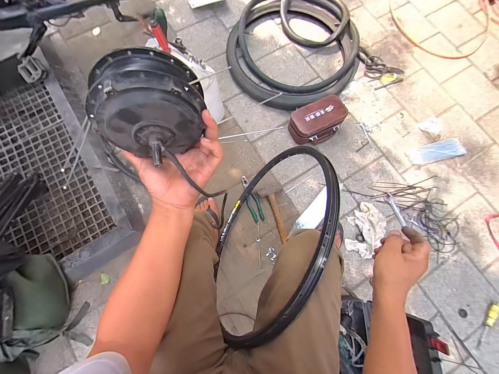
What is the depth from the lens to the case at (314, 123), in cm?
94.8
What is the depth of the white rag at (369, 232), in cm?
89.8
